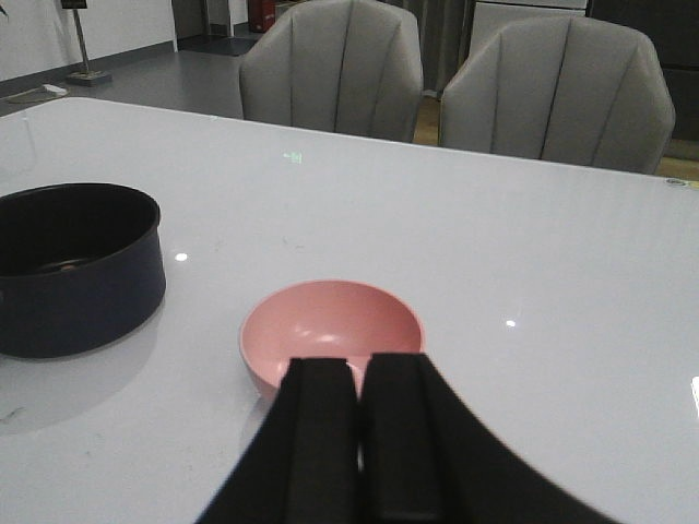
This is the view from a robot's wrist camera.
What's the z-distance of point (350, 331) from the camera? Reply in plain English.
Point (350, 331) sits about 0.450 m away.
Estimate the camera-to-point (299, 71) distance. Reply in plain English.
1.415 m, roughly.
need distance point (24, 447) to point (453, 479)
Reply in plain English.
They're about 0.386 m apart.
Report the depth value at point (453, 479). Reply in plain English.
Its depth is about 0.078 m.
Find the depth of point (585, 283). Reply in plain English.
I'd say 0.566 m.
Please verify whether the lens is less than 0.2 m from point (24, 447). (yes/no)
no
